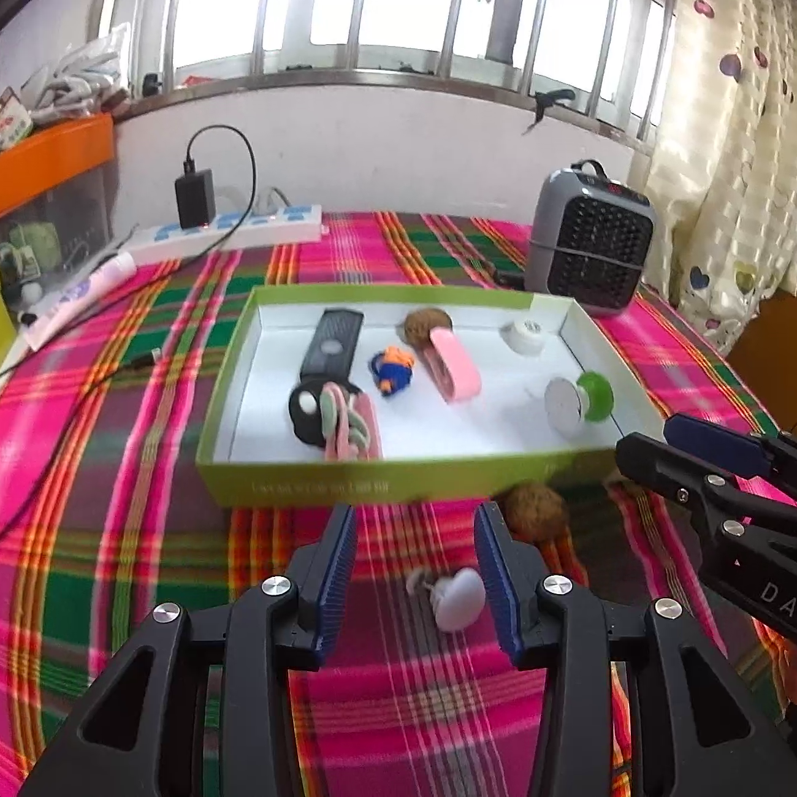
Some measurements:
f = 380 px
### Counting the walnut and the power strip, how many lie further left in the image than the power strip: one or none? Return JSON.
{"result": "none"}

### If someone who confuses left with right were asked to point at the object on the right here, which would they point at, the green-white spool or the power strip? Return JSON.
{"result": "the power strip"}

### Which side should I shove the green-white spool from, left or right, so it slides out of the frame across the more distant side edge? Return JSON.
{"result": "right"}

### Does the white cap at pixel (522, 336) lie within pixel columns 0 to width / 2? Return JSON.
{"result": "no"}

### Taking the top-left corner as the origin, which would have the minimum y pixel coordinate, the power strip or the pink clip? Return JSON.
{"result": "the power strip"}

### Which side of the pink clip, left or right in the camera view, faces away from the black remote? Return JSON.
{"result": "right"}

